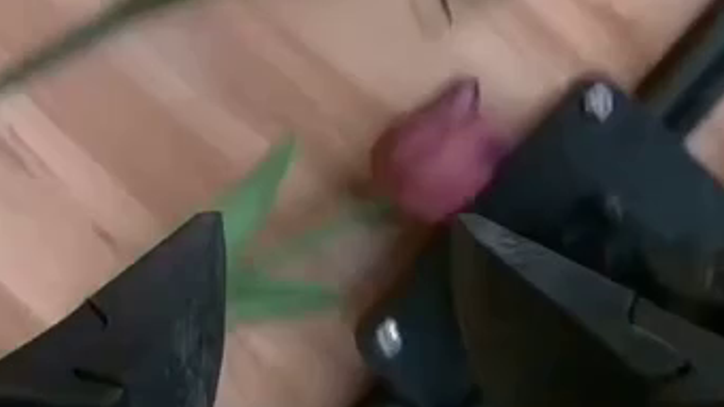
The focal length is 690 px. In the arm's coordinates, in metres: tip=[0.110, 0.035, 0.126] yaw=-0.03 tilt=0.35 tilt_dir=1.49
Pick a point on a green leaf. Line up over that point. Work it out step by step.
Green leaf: pixel (250, 203)
Going straight down, the gripper lands at: (306, 167)
Gap right in the picture ≈ -0.021 m
Gap up in the picture ≈ -0.013 m
Picture right, in the arm's axes = (cos(yaw), sin(yaw)) = (cos(-0.03), sin(-0.03)) = (1.000, -0.030)
Picture up, in the arm's axes = (-sin(yaw), cos(yaw)) = (0.030, 1.000)
Move = gap right * picture right + gap up * picture up = -0.021 * (1.000, -0.030) + (-0.013) * (0.030, 1.000) = (-0.021, -0.012) m
New position = tip + move = (0.110, 0.035) + (-0.021, -0.012) = (0.089, 0.023) m
Length of the move = sqrt((-0.021)^2 + (-0.012)^2) = 0.024 m
Lined up before moving (within 0.02 m)? 0.024 >= 0.02, so no
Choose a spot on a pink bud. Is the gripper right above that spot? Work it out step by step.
Pink bud: pixel (437, 152)
Going straight down, the gripper lands at: (306, 167)
Gap right in the picture ≈ 0.041 m
Gap up in the picture ≈ 0.007 m
Picture right, in the arm's axes = (cos(yaw), sin(yaw)) = (cos(-0.03), sin(-0.03)) = (1.000, -0.030)
Picture up, in the arm's axes = (-sin(yaw), cos(yaw)) = (0.030, 1.000)
Move = gap right * picture right + gap up * picture up = 0.041 * (1.000, -0.030) + 0.007 * (0.030, 1.000) = (0.041, 0.006) m
New position = tip + move = (0.110, 0.035) + (0.041, 0.006) = (0.151, 0.041) m
Length of the move = sqrt(0.041^2 + 0.006^2) = 0.041 m
Lined up (within 0.02 m)? 0.041 >= 0.02, so no
